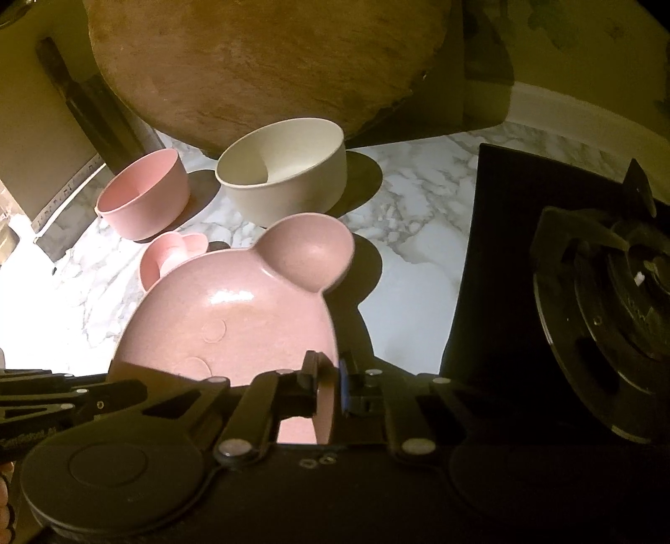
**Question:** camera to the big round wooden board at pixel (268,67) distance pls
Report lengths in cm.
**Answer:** 24.1 centimetres

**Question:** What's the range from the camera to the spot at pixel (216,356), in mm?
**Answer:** 186 millimetres

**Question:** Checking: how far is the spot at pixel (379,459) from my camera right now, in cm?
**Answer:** 5.4 centimetres

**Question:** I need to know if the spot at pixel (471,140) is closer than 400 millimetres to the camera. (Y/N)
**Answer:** Y

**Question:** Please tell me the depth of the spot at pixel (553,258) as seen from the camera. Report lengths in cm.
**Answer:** 17.1 centimetres

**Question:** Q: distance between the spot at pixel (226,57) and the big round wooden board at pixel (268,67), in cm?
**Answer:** 4.4 centimetres

